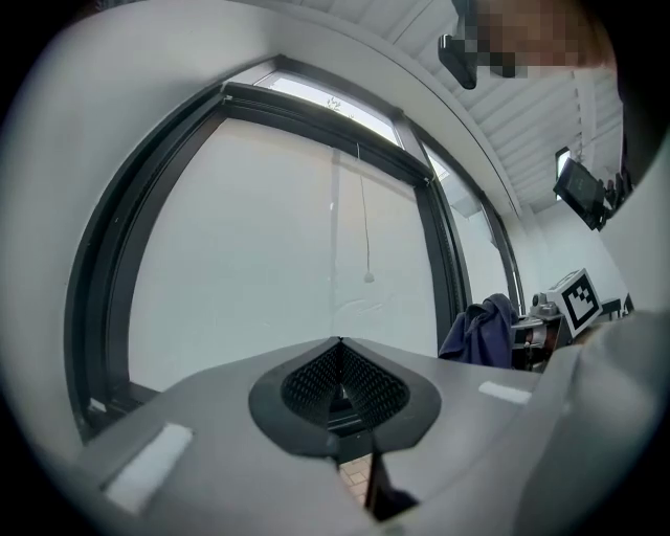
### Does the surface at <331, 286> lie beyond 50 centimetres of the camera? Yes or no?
No

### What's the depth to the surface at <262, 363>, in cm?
It's about 6.9 centimetres away.

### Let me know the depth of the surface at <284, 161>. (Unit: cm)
Estimated at 38.8 centimetres.

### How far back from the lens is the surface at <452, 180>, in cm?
131.0 centimetres from the camera.

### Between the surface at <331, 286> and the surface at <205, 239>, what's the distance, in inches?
About 10.9 inches.

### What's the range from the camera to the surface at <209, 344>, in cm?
Approximately 21.1 centimetres.

